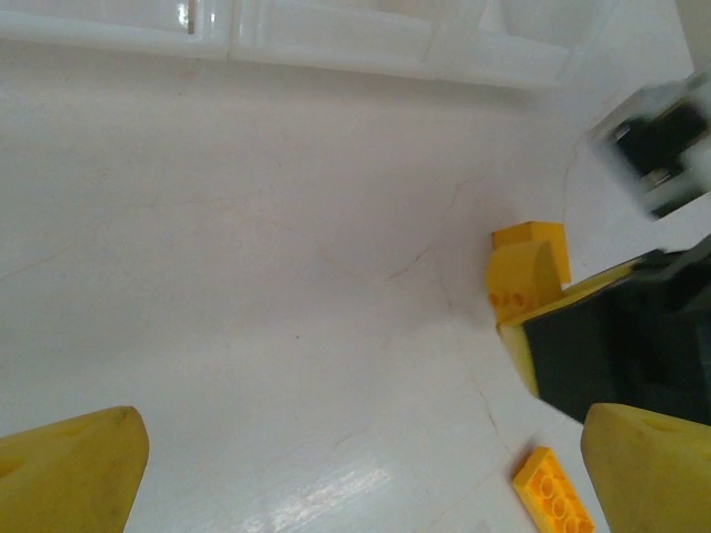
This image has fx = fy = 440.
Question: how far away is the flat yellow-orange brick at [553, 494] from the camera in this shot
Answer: 262 mm

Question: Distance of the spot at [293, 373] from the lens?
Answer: 205 mm

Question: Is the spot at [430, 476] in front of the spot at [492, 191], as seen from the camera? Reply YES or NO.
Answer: YES

